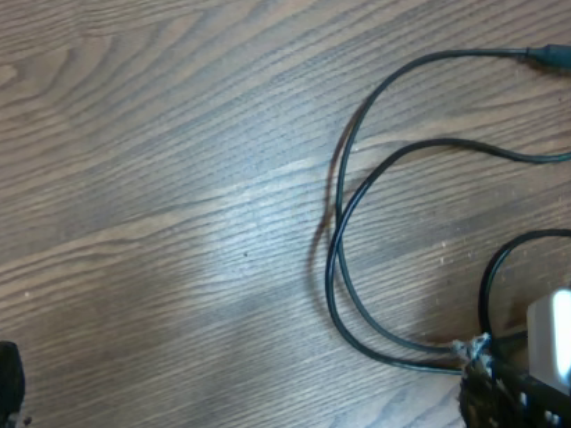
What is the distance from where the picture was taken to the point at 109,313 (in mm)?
274

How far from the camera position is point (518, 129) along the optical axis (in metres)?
0.336

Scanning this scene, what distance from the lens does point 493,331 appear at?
0.318 metres

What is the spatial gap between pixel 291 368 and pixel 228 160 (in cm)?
14.1

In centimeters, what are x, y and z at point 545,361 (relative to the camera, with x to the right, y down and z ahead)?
(11.2, 6.4, 20.3)

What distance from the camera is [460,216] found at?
321 millimetres

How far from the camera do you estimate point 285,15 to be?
31.4 cm

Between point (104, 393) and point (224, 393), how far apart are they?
0.241ft

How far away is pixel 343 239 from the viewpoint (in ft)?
1.000

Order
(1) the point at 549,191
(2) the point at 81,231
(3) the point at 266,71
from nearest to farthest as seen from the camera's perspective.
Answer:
(2) the point at 81,231, (3) the point at 266,71, (1) the point at 549,191

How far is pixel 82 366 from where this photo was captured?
268mm

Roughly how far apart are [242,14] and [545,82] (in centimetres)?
22.6

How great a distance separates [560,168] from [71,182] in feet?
1.113

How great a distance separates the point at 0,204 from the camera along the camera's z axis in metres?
0.268

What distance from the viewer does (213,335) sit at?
28.3 cm

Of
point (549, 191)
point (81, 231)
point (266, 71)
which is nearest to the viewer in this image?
point (81, 231)

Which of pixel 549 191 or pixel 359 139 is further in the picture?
pixel 549 191

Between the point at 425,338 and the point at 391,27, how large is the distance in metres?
0.218

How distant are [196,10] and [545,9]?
0.259 meters

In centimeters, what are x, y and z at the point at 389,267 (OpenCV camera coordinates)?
(6.9, 3.6, 30.9)

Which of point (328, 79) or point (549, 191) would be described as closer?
point (328, 79)

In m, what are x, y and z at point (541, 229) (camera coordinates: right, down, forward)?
(0.179, 0.011, 0.331)

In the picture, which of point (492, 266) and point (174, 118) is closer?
point (174, 118)
